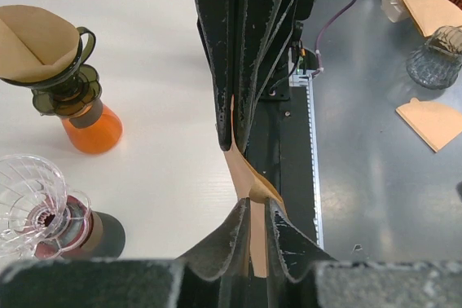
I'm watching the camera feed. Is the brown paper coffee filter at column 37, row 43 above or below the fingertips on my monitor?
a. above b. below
a. above
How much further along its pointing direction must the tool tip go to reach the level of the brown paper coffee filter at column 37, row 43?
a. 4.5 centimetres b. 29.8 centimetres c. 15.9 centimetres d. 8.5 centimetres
b. 29.8 centimetres
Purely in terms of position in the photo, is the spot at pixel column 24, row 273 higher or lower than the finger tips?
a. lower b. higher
a. lower
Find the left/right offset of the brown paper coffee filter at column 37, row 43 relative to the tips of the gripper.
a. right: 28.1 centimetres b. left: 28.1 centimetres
b. left: 28.1 centimetres
